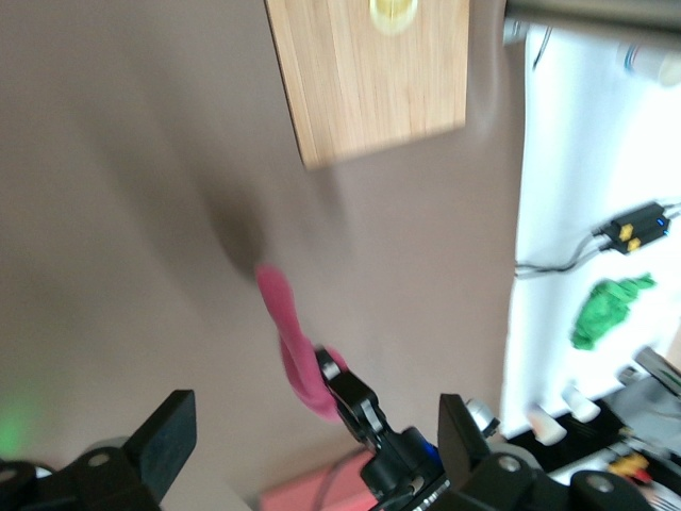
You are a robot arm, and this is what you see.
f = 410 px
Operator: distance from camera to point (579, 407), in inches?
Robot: approximately 46.2 in
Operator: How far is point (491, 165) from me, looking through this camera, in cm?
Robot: approximately 65.7 cm
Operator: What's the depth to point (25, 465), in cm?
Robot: approximately 10.1 cm
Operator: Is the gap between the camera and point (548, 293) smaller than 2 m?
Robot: yep
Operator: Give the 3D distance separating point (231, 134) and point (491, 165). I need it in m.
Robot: approximately 0.403 m
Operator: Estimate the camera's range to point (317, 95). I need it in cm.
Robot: approximately 50.2 cm
